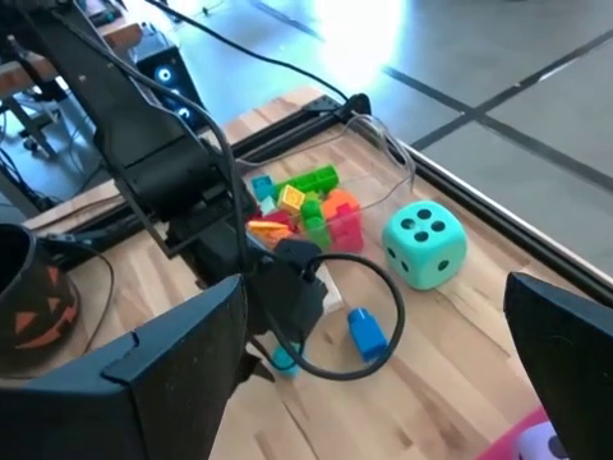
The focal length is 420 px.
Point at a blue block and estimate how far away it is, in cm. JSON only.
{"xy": [364, 327], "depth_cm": 47.9}
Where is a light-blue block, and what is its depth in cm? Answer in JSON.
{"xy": [423, 231], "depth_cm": 49.9}
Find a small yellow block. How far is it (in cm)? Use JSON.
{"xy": [290, 199], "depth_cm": 60.9}
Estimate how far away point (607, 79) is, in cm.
225.4
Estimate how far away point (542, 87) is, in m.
2.30
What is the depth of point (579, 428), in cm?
8.0
